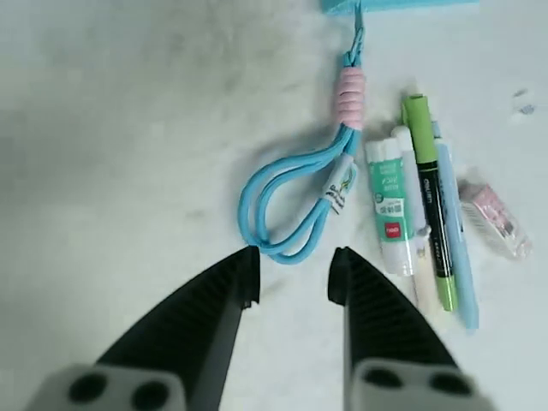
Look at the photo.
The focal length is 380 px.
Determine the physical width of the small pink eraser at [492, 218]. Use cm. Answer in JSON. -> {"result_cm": 2.4}
